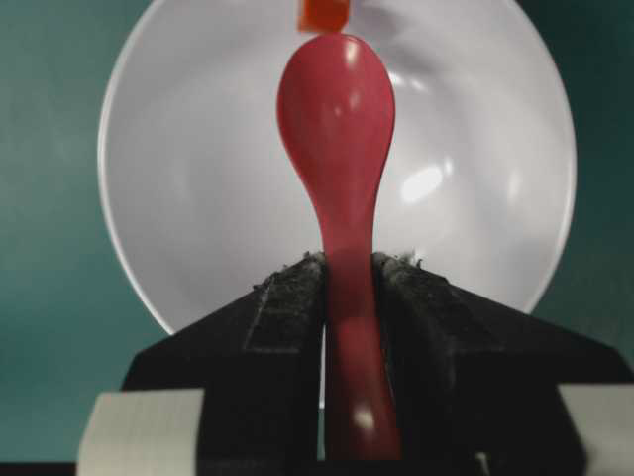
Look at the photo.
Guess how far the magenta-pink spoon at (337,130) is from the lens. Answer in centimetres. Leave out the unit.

16.3

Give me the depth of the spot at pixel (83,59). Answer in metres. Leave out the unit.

0.293

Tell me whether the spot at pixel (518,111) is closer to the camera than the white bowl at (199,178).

Yes.

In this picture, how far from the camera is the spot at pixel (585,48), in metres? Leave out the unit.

0.250

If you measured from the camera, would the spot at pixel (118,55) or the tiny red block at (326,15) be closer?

tiny red block at (326,15)

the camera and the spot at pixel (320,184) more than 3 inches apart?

Yes.

